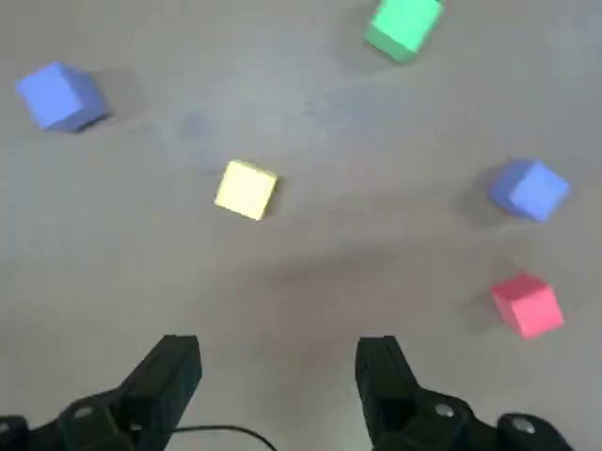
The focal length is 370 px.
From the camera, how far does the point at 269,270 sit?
1.802 ft

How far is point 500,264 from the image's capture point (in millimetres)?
553

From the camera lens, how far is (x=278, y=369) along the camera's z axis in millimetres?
585

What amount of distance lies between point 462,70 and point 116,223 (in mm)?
535

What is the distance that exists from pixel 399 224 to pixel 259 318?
0.26 m

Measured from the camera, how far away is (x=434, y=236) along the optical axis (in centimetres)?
54.2

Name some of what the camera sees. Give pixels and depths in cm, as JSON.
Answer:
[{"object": "red cube", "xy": [529, 304], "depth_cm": 50.6}]

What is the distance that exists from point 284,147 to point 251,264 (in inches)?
7.03

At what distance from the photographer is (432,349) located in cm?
58.2

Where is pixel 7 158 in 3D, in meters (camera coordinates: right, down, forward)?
(-0.421, -0.101, 0.511)

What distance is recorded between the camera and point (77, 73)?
0.47 metres

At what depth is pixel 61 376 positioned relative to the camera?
22.97 inches

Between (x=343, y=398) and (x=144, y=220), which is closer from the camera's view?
(x=144, y=220)

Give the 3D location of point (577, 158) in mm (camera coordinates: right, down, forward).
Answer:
(394, -103, 519)

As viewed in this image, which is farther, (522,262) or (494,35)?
(522,262)

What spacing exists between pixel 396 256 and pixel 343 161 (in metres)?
0.16

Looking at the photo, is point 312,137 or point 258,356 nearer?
point 312,137

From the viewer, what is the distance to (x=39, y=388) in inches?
23.16
